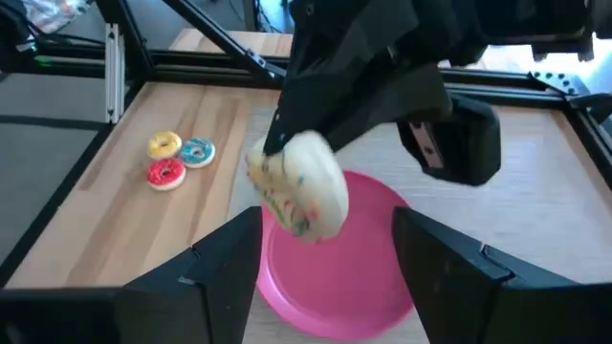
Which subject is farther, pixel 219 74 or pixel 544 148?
pixel 219 74

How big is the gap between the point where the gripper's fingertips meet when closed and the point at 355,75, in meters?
0.061

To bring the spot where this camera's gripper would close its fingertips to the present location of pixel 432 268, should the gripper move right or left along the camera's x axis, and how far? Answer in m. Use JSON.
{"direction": "right", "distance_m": 0.023}

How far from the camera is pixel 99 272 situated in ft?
1.141

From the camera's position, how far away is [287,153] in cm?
11.5

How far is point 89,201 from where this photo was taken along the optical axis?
1.330 ft

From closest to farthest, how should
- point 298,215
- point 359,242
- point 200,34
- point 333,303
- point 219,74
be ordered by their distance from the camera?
1. point 298,215
2. point 333,303
3. point 359,242
4. point 219,74
5. point 200,34

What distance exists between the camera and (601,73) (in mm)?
539

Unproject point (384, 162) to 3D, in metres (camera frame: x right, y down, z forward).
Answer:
(0.116, -0.014, 0.445)

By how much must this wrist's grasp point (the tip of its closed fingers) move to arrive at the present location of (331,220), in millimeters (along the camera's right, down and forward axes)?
(0, -1, 7)

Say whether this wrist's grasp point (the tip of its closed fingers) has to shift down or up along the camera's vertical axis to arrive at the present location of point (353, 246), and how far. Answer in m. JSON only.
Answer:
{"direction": "down", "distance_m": 0.067}

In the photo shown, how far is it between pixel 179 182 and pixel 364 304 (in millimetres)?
280

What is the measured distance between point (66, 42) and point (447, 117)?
0.720 m

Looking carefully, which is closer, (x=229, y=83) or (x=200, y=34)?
(x=229, y=83)

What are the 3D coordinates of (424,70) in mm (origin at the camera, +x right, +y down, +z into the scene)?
(52, -45, 135)

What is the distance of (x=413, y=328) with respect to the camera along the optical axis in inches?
12.34

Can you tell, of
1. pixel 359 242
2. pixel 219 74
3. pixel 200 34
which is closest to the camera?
pixel 359 242

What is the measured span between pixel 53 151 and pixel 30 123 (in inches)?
3.49

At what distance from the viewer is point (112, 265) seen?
353 millimetres

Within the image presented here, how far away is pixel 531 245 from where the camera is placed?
1.211 feet

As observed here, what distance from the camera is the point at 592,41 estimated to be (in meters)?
0.119

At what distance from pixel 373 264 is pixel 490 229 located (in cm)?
15.9

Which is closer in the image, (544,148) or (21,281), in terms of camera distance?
(21,281)

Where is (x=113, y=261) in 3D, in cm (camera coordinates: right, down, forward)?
(-22.0, 10.3, 35.5)

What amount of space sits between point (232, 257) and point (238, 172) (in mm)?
371

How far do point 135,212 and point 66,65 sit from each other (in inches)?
15.05

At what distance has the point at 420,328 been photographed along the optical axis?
12.34 inches
